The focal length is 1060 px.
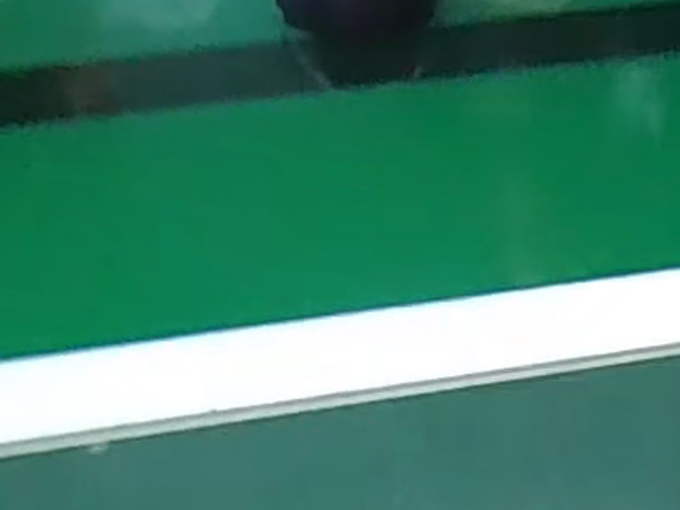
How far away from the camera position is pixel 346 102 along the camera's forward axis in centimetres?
116.8

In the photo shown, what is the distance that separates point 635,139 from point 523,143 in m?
0.133

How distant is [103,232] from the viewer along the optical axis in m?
1.054

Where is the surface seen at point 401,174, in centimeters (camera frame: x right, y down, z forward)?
(7.0, -9.2, 121.7)

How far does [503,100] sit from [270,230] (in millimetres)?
307

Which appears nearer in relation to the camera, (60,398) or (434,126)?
(60,398)

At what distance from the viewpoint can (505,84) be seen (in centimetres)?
120.5

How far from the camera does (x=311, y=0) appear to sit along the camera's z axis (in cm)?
58.6

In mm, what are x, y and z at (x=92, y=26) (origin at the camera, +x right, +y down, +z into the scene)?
(-267, -247, 1162)

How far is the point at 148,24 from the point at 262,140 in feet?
0.670

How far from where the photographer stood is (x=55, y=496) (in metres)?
0.354

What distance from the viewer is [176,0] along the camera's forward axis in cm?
121.3

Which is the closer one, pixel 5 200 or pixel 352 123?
pixel 5 200

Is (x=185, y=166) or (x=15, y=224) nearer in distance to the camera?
(x=15, y=224)

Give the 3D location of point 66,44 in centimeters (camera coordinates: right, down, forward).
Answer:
(-29.0, -22.4, 114.6)

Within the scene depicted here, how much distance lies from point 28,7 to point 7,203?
0.240 m

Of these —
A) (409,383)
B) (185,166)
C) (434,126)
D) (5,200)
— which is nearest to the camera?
(409,383)

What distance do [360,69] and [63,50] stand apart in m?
0.630

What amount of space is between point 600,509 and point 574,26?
35.76 inches

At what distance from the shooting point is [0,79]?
108.8 cm

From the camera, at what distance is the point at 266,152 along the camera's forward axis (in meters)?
1.142

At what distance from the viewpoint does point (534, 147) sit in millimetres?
1236

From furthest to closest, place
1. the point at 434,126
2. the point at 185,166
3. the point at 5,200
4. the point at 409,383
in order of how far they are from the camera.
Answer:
the point at 434,126 → the point at 185,166 → the point at 5,200 → the point at 409,383
